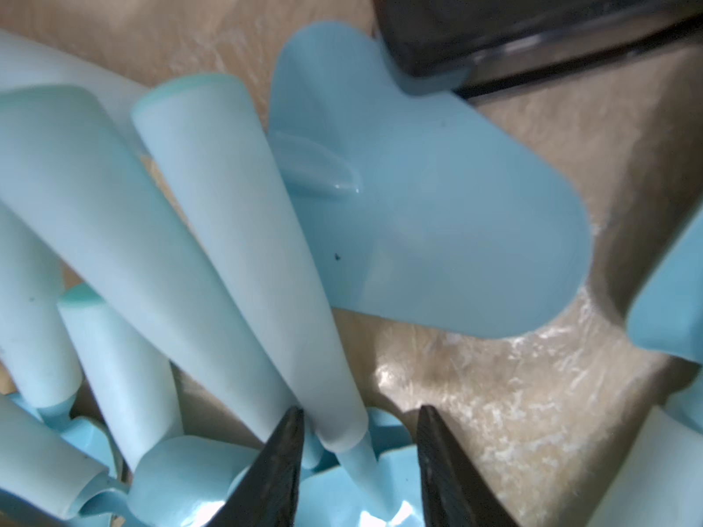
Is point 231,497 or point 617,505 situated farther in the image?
point 617,505

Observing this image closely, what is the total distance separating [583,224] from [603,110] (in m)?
0.029

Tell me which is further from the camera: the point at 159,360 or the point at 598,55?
the point at 159,360

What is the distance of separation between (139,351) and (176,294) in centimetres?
6.1

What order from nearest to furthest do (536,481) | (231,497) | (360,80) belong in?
(231,497)
(360,80)
(536,481)

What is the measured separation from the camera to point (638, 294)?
0.075m

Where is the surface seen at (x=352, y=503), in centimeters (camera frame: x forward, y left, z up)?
(11.6, -0.1, -8.7)

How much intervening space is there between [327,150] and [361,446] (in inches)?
3.62

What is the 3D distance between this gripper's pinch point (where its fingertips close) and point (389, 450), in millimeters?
26

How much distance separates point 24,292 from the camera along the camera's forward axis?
107 millimetres

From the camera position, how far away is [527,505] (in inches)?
4.44

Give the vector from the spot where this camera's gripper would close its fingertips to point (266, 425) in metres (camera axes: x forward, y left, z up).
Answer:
(-0.003, 0.030, 0.003)

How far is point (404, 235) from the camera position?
0.303ft

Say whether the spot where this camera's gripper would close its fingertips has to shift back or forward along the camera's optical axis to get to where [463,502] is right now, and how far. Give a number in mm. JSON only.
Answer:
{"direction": "back", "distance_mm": 35}

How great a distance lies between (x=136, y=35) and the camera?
0.097 metres

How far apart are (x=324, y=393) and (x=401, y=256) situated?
0.147ft

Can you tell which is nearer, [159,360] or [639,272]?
[639,272]

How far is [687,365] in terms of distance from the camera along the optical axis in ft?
0.292

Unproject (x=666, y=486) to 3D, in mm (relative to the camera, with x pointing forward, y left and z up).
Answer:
(83, -91, -60)

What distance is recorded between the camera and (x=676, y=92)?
0.073 meters

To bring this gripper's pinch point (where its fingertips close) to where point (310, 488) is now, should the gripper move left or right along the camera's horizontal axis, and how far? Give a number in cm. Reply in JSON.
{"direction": "left", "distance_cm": 1.9}

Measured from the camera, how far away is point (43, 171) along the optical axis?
57mm

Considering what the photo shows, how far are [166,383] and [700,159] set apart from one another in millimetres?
189

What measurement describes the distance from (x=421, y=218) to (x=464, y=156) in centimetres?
2.0

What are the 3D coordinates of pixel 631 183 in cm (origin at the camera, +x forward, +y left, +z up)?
(8.0, -7.9, 2.1)

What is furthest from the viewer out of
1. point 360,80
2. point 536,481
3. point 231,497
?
point 536,481

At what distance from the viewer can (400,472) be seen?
0.112m
